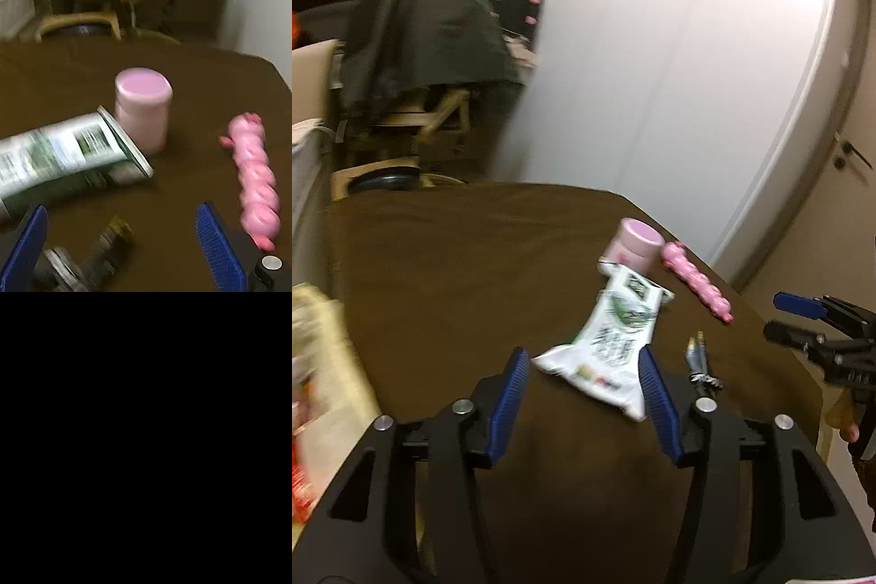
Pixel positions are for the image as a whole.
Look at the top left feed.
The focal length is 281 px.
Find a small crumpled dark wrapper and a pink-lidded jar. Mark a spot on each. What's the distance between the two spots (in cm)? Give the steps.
Small crumpled dark wrapper: at (103, 262), depth ~ 18.5 cm
Pink-lidded jar: at (145, 108), depth ~ 24.7 cm
Offset in the image plane ~ 11.9 cm
Depth offset = 24.7 - 18.5 = 6.2 cm
Distance = sqrt(offset in the image plane**2 + depth offset**2) = sqrt(11.9**2 + 6.2**2) = 13.4 cm
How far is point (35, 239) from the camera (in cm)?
9.7
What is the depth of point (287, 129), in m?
0.316
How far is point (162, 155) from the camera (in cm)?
27.9
